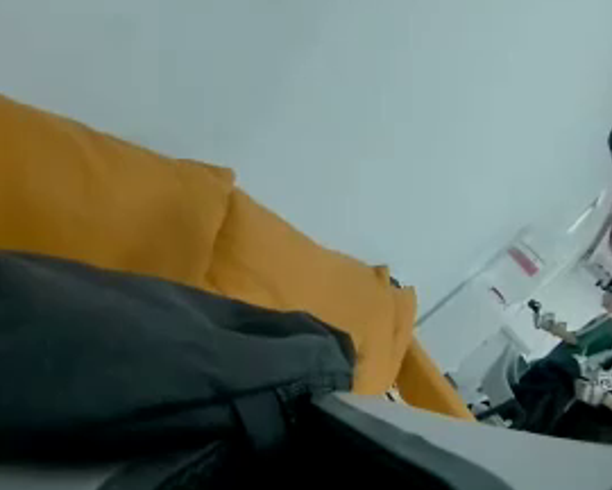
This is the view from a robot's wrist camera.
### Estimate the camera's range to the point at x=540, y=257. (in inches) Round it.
60 inches

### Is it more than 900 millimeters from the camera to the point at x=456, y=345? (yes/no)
yes

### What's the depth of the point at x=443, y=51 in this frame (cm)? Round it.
57 centimeters

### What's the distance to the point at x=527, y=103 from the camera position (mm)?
847 millimeters

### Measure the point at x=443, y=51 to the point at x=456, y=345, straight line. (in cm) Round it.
146 centimeters

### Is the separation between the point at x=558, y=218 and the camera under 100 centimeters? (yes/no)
no

